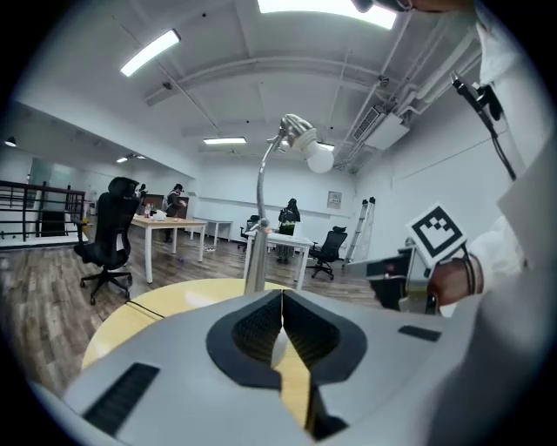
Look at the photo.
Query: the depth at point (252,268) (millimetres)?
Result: 200 millimetres.
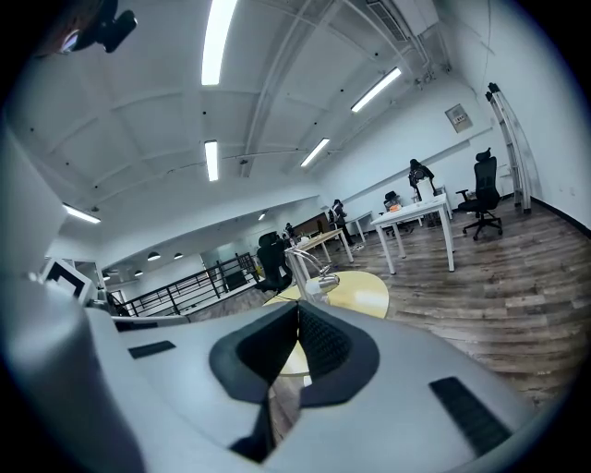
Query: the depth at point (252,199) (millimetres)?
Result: 4459 millimetres.
